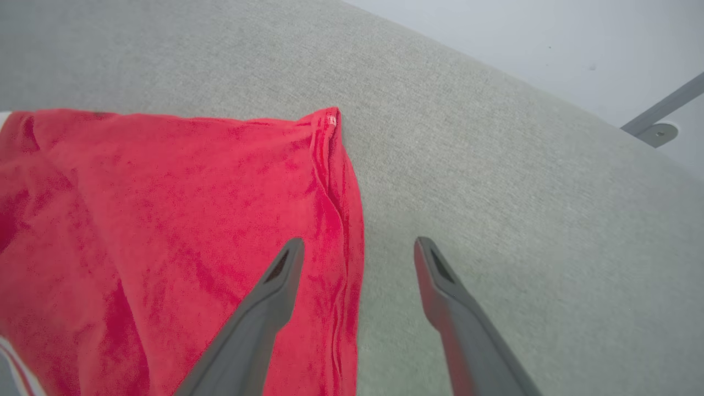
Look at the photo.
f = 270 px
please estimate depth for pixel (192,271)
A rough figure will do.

19 centimetres, roughly.

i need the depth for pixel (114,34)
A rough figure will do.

Somewhere near 26 centimetres.

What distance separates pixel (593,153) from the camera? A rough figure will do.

26 centimetres, roughly.

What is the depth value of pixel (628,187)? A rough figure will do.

That's 25 centimetres.

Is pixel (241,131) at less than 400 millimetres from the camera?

yes

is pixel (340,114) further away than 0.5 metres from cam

no

